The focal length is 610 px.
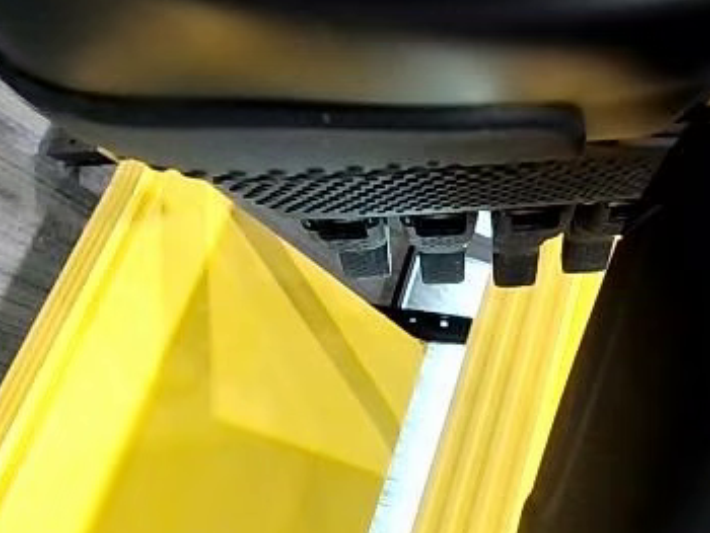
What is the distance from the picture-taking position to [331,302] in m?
0.73

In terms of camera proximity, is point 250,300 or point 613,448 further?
point 250,300

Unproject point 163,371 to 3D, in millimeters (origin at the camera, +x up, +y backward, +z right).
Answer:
(-95, -592, -169)

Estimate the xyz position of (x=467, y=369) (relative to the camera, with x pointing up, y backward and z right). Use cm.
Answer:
(-5.8, -33.6, 6.3)

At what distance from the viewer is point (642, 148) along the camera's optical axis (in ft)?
0.21

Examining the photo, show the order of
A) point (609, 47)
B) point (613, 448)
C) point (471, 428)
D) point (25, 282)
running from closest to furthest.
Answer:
point (609, 47) → point (613, 448) → point (471, 428) → point (25, 282)

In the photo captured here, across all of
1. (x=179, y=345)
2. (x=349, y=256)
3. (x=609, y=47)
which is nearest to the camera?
(x=609, y=47)

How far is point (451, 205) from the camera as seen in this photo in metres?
0.09

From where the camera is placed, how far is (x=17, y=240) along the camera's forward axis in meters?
0.69

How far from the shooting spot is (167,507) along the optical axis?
24.19 inches

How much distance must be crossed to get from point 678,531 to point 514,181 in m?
0.04

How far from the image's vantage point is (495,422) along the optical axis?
0.31m

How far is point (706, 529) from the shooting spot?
0.06 metres

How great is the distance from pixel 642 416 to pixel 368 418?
0.78m

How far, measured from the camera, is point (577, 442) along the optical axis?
2.93 inches

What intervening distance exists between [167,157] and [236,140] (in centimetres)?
1.0

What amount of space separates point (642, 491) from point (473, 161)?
40 millimetres

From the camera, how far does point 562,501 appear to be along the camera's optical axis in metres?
0.07

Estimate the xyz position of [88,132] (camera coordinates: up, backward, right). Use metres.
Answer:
(0.014, -0.070, -0.028)

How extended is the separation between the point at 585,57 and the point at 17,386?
0.57 meters

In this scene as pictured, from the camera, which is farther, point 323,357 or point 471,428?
point 323,357

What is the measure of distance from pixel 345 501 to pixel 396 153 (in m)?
0.80

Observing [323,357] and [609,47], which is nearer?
[609,47]
